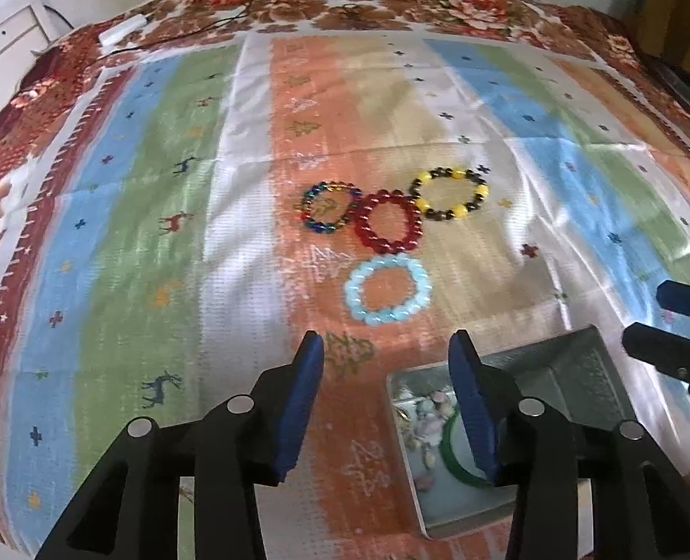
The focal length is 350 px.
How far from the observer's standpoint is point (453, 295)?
0.274 m

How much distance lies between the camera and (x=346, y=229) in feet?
1.021

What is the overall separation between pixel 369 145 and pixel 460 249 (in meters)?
0.167

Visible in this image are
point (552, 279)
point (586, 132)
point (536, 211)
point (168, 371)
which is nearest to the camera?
point (168, 371)

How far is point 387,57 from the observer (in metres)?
0.528

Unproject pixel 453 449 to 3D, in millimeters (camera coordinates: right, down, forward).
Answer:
(67, 112, 201)

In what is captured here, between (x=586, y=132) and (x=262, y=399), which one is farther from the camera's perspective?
(x=586, y=132)

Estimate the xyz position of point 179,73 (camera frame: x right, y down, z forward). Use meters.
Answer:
(-0.310, -0.360, 0.498)

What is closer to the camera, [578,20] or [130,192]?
[130,192]

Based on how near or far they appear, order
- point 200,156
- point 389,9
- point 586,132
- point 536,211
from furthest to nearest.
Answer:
point 389,9 > point 586,132 > point 200,156 > point 536,211

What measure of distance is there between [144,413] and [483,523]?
224 millimetres

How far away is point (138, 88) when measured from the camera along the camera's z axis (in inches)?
18.74

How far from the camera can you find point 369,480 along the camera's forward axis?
0.196m

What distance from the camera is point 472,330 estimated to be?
0.254 metres

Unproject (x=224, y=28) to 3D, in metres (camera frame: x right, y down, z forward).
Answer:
(-0.300, -0.567, 0.618)

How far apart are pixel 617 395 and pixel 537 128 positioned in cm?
40.9

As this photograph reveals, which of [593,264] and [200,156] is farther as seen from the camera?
[200,156]

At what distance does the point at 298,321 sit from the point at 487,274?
0.539ft

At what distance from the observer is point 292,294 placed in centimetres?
27.1

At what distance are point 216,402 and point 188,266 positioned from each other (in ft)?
0.400

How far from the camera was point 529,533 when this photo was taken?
0.134 ft

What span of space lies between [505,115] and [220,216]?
413 mm

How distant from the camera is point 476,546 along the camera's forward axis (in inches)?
6.46
